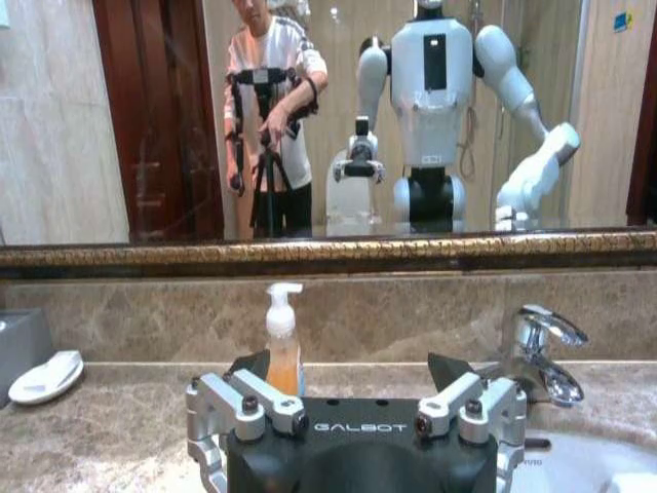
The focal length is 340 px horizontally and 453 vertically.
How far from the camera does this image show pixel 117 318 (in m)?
0.564

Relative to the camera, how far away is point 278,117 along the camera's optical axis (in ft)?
4.135

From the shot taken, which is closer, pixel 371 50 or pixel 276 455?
pixel 276 455

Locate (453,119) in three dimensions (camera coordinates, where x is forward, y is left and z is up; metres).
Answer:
(1.053, -0.385, 0.309)

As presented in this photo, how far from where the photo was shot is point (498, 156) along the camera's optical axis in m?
2.459

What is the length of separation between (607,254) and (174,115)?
5.851 feet

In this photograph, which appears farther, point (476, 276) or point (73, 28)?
point (73, 28)

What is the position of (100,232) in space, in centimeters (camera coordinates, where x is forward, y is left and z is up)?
(99.3, 68.9, 3.9)

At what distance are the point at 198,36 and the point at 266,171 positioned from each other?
2.191 ft

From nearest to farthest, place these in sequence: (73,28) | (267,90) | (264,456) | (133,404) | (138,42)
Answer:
1. (264,456)
2. (133,404)
3. (73,28)
4. (267,90)
5. (138,42)

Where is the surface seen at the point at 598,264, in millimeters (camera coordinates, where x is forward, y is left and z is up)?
(489, -395, -16)

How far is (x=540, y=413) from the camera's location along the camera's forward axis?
1.440 ft

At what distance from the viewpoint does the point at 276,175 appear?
146.6 cm

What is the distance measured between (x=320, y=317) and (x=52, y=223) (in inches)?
30.39

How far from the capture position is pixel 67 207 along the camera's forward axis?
890mm

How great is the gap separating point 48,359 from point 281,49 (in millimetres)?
1198

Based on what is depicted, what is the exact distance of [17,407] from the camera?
499 millimetres

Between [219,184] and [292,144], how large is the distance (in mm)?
534

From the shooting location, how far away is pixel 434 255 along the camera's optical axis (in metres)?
0.500

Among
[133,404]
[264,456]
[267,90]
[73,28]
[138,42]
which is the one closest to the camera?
[264,456]

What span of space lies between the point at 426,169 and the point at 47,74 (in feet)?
3.487

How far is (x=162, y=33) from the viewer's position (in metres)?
1.626
